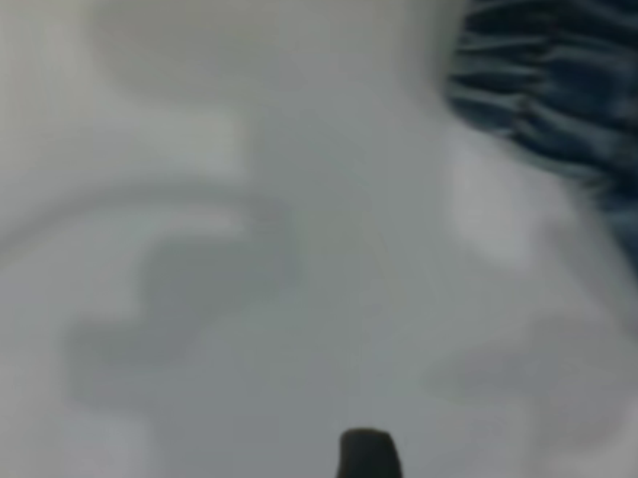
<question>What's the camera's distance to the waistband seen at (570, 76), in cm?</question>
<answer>18.8</answer>
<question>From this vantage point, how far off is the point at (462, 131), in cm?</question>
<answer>19.7</answer>
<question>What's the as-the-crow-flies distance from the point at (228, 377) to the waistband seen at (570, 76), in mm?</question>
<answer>96</answer>
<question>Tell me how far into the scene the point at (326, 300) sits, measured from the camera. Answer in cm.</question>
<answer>19.5</answer>
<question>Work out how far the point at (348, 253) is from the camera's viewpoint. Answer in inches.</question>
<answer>7.7</answer>
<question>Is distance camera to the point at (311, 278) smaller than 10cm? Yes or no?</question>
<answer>No</answer>
